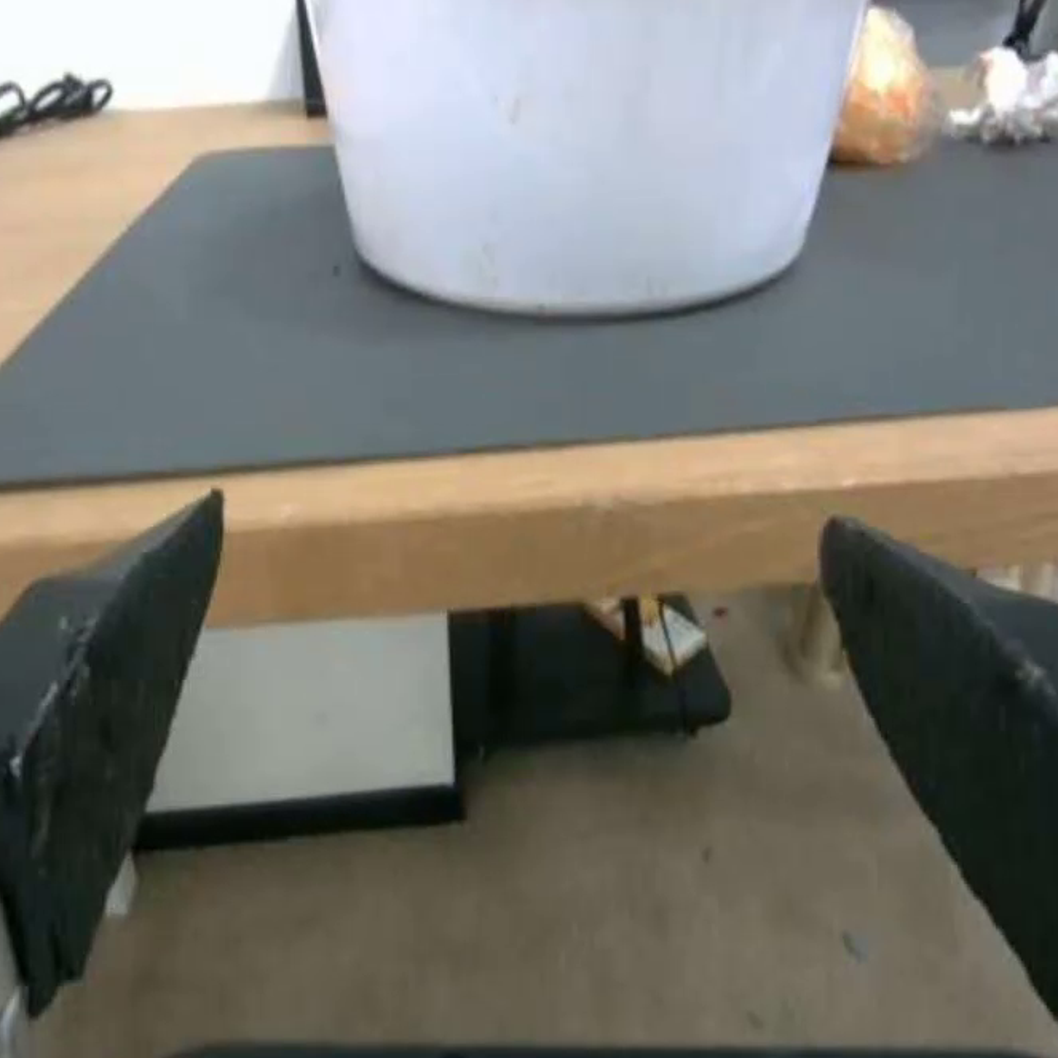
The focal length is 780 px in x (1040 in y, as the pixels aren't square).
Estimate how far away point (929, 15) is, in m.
2.740
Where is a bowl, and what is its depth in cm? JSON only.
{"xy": [580, 131], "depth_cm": 23.2}
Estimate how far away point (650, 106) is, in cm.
22.8
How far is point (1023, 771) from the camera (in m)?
0.084
